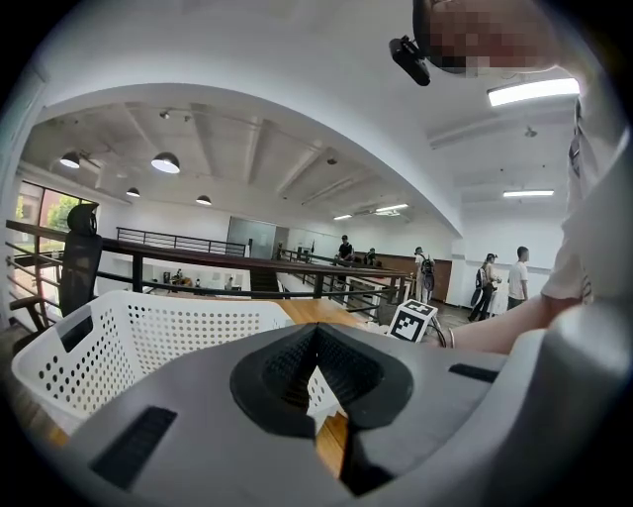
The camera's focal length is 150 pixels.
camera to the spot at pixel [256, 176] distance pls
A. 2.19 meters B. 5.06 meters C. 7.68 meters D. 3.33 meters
B

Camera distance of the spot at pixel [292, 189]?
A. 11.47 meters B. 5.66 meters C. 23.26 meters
B

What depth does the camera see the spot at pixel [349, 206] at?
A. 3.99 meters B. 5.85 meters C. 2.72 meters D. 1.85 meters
B

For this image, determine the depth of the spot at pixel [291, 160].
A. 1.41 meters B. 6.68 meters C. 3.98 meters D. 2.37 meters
C

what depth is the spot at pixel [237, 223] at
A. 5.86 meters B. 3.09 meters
A

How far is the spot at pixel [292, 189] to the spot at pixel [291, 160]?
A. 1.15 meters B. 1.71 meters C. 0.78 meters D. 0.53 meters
B

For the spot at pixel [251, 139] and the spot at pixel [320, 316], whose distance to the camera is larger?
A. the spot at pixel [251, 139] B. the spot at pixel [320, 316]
A

